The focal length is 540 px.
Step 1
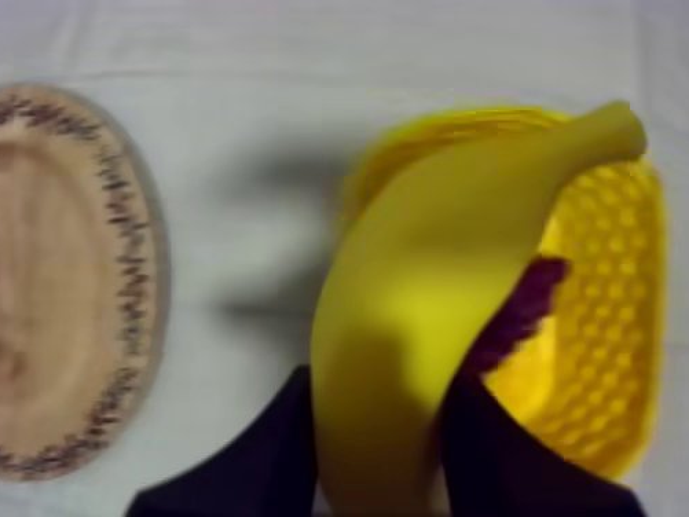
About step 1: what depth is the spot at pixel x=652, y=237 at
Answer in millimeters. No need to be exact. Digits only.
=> 269
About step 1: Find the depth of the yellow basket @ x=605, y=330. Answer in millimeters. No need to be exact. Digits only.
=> 310
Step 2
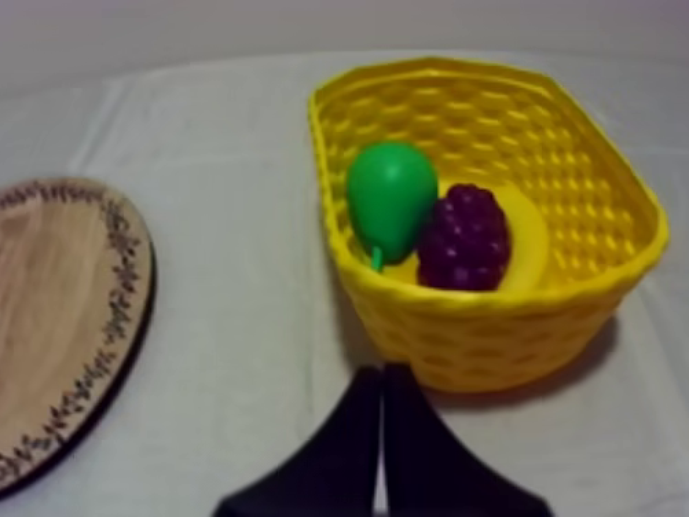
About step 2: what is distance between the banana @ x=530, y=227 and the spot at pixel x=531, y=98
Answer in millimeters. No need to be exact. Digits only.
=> 96
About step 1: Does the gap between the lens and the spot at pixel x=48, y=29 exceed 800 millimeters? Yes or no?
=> no
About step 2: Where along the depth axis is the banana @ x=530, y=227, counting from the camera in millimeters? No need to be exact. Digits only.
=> 367
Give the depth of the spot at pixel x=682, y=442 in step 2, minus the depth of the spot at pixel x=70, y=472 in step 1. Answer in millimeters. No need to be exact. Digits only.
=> -94
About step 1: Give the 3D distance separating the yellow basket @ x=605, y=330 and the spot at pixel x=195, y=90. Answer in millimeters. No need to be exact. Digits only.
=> 324
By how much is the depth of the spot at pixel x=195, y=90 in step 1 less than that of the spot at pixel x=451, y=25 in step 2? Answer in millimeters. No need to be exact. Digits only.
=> 237
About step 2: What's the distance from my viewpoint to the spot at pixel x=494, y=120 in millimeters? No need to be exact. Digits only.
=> 384
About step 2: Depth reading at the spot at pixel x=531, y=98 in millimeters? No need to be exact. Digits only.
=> 360
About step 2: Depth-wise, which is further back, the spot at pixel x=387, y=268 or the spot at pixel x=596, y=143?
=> spot at pixel x=387, y=268
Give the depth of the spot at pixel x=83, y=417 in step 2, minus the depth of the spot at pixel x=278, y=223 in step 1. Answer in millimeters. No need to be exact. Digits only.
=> -80
